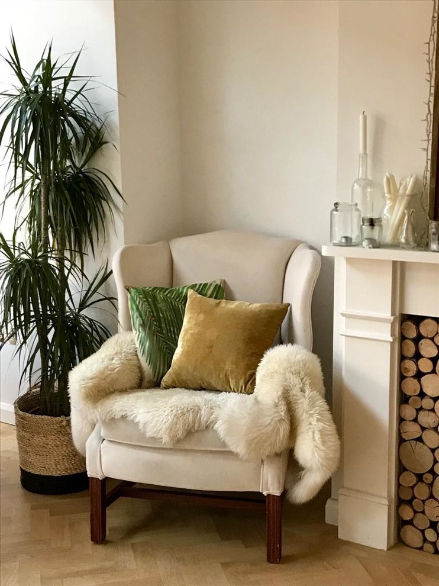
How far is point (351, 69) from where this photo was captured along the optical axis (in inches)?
97.6

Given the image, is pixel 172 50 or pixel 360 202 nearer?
pixel 360 202

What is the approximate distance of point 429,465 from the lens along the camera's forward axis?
2.49 meters

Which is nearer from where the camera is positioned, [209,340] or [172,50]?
[209,340]

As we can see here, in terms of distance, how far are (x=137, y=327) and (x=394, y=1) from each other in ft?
4.78

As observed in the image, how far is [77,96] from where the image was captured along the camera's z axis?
3016 millimetres

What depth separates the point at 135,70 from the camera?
308 centimetres

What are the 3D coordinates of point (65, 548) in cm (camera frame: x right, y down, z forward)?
(-55, 91, 259)

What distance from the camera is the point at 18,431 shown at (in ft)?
10.00

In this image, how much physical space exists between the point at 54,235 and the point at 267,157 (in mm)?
966

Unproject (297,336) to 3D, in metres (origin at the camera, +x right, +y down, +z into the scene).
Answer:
(0.29, 0.16, 2.72)

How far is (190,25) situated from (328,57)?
0.71 m

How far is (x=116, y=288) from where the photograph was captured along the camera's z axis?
3.20 meters

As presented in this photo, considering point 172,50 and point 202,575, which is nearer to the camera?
point 202,575

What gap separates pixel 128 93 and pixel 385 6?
1144 mm

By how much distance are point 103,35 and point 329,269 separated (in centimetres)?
134

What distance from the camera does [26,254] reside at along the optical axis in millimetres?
2914

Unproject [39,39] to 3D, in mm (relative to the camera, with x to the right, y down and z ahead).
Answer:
(-790, -1112, 3197)

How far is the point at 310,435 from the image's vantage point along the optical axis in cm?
231

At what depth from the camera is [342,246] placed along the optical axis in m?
2.47

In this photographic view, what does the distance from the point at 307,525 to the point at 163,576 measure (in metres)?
0.61
